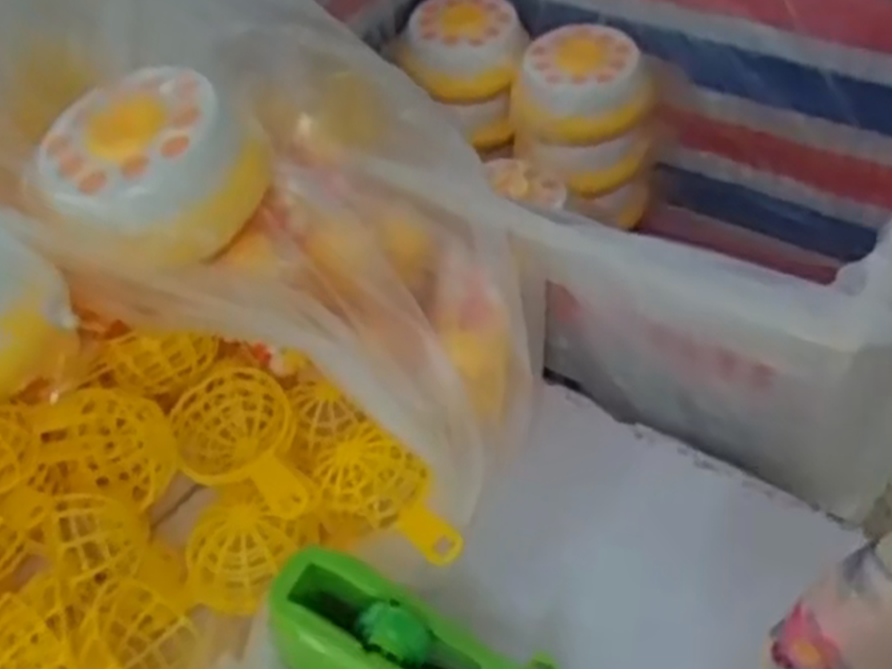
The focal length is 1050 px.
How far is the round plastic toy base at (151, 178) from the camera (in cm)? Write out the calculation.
Edges: (73, 101), (236, 235)
Real span ≈ 16.4 cm
Span in pixels = √((236 − 73)² + (235 − 101)²) = 211 px
Distance = focal length × real span ÷ span in pixels = 1050 × 16.4 ÷ 211 = 81.6 cm
